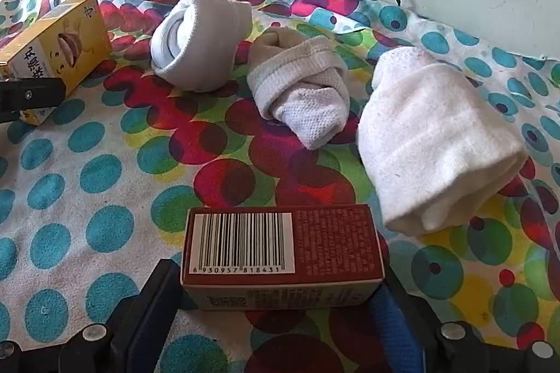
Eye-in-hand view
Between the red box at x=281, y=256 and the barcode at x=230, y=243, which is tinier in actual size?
The barcode.
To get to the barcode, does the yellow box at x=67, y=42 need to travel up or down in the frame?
Down.
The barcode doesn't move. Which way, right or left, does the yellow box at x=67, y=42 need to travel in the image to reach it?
Right.
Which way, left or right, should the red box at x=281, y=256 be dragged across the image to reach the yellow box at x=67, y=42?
Left.
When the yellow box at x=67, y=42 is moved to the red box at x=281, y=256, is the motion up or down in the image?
Down.
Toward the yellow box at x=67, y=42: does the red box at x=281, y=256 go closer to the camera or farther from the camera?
Farther.
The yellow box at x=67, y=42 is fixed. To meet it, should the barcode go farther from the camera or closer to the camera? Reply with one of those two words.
Farther.
